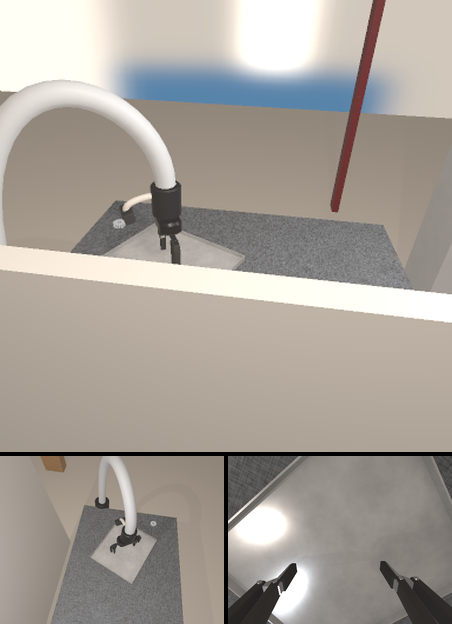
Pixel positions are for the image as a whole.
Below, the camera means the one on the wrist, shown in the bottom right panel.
(1) camera distance: the tray at (344, 537) less than the surface at (341, 603)? Yes or no?
Solution: yes
(2) Along the viewing direction, how far away is the surface at (274, 533) in centimeters?
Solution: around 14.7 centimetres
(3) What's the distance from my viewpoint to the surface at (314, 558) in centimeters?
Solution: around 15.8 centimetres
(4) Tell me the distance from the viewpoint to the surface at (349, 518). Answer in centimeters.
Solution: around 14.3 centimetres
(5) Compute the depth of the surface at (402, 551) in camera coordinates. Answer in centimeters.
Solution: around 15.6 centimetres
(6) I'd like the distance from the camera to the surface at (332, 567). Answer in centimeters.
Solution: around 16.2 centimetres
(7) So how far away from us is the surface at (320, 524) in this picture in centimeters?
Solution: around 14.5 centimetres
